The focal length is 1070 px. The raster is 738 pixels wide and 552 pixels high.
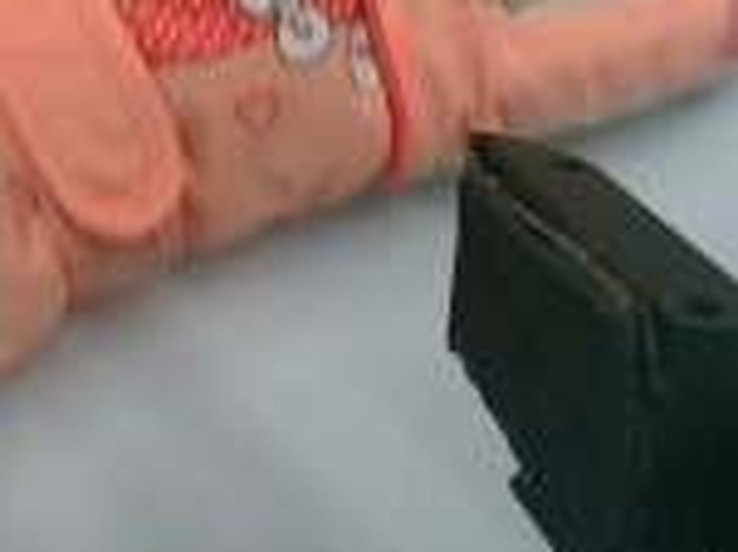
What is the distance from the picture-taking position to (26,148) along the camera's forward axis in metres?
0.151

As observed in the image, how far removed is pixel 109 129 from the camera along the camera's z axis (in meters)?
0.157

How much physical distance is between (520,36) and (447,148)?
2.3 centimetres

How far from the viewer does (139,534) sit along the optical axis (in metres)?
0.174

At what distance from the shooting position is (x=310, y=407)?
0.186 metres

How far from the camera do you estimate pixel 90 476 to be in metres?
0.177

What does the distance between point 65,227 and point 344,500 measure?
64 millimetres

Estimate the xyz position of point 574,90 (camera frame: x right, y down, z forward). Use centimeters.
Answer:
(3.4, -3.2, 19.2)

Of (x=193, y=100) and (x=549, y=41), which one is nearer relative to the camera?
(x=193, y=100)

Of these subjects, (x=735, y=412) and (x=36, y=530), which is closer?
(x=735, y=412)

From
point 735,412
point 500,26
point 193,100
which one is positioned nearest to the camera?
point 735,412

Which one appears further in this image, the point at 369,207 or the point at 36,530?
the point at 369,207

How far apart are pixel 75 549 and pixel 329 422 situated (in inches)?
1.85

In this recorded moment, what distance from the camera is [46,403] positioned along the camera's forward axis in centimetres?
18.1

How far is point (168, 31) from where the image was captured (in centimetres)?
16.2

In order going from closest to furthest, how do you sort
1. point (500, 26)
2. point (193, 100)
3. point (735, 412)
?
point (735, 412)
point (193, 100)
point (500, 26)

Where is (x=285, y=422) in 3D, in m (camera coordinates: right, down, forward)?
(-0.015, 0.025, 0.184)

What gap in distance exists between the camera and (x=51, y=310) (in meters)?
0.164

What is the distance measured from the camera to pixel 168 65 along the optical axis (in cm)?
16.2

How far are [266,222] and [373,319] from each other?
0.027 meters

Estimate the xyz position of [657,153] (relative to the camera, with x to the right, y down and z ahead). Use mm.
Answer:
(52, -23, 212)

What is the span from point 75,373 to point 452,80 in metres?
0.082

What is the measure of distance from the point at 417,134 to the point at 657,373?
10.8 centimetres
